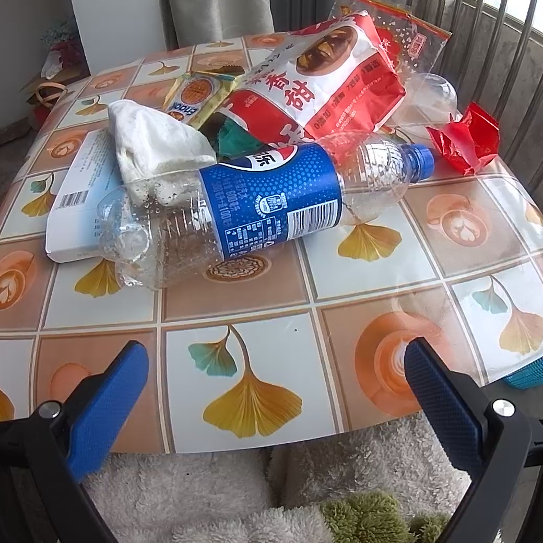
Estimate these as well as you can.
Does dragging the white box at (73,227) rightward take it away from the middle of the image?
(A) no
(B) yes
A

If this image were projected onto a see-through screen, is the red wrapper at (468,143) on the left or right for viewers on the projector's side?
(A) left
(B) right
B

